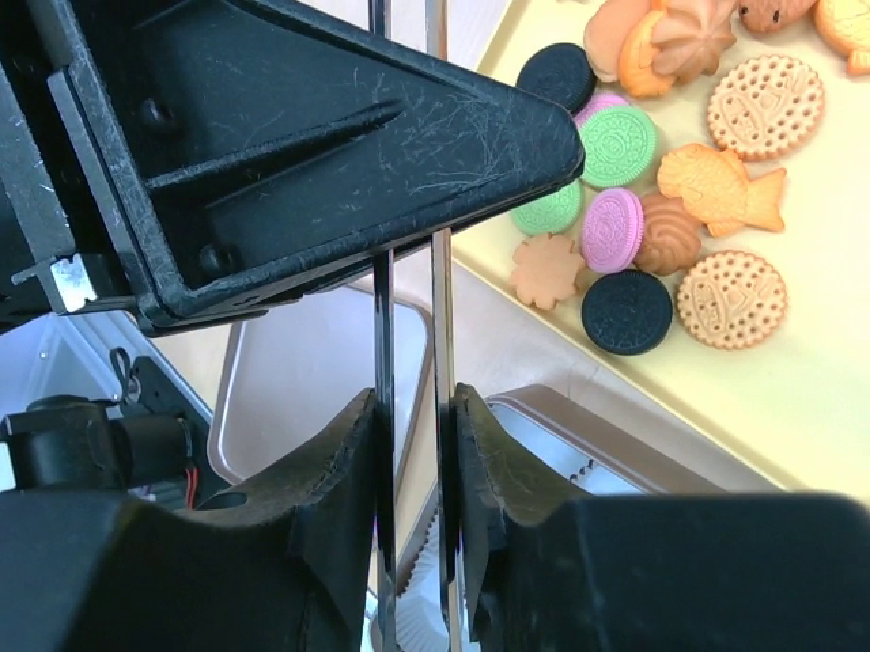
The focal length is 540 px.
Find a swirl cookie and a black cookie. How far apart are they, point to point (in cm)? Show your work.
Swirl cookie: at (669, 250), depth ~ 26.5 cm
Black cookie: at (627, 313), depth ~ 28.4 cm
Offset in the image plane ~ 3.4 cm
Depth offset = 28.4 - 26.5 = 1.9 cm
Distance = sqrt(offset in the image plane**2 + depth offset**2) = sqrt(3.4**2 + 1.9**2) = 3.9 cm
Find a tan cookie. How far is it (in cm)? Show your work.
Position in the image: (732, 298)
Opposite edges: (694, 338), (768, 264)
Apparent size = sqrt((768 - 694)**2 + (338 - 264)**2) = 105 px
Physical size ~ 4.8 cm
Depth = focal length * physical size / apparent size = 540 * 4.8 / 105 = 24.7 cm
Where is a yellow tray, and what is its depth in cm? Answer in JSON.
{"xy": [783, 404], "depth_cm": 25.7}
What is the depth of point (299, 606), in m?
0.062
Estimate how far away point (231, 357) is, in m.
0.466
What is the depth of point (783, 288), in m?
0.250
